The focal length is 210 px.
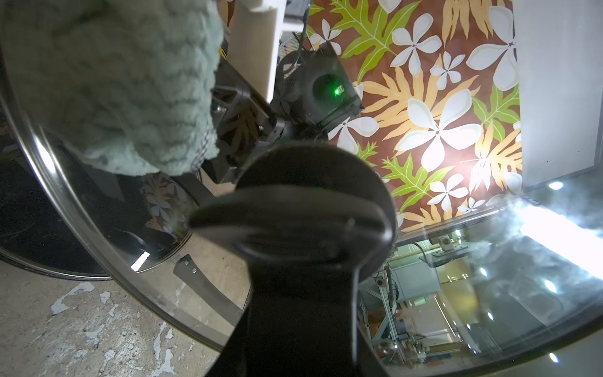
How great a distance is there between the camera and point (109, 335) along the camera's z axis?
304 mm

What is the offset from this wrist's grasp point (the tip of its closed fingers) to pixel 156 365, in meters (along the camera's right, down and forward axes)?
(-0.234, 0.226, 0.251)

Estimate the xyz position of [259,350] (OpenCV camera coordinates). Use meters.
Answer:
(-0.013, 0.049, 0.067)

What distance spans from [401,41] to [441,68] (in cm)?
14.7

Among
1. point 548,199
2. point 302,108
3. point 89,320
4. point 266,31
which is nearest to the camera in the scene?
point 266,31

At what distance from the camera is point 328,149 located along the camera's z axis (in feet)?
0.227

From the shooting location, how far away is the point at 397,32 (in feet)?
2.069

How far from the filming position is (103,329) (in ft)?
0.991

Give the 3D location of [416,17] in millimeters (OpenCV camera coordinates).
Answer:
(341, -455, 613)

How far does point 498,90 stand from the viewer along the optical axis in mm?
655

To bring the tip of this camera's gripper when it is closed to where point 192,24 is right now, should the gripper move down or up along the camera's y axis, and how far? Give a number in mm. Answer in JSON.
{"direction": "up", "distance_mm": 92}

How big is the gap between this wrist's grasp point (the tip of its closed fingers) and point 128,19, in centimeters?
10.9

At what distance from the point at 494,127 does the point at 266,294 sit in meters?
0.929

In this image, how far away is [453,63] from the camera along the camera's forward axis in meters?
0.642

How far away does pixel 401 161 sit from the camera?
77.2cm

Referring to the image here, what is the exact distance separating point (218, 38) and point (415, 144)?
81.1cm

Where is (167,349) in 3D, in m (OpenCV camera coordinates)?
(-0.230, 0.267, 0.367)

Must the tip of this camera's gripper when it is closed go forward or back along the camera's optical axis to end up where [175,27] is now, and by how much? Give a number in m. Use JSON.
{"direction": "back", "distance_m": 0.039}

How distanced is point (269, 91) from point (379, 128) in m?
0.661

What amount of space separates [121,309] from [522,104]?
1.115 meters

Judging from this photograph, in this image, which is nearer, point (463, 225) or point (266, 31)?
point (266, 31)

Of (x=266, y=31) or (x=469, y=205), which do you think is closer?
(x=266, y=31)

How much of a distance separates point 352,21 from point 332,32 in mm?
63

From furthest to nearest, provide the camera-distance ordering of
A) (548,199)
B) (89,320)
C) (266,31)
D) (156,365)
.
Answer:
(548,199) > (156,365) > (89,320) > (266,31)

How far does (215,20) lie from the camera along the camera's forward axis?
2.48 inches

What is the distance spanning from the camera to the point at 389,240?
0.070 meters

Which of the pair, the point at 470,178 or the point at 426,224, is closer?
the point at 470,178
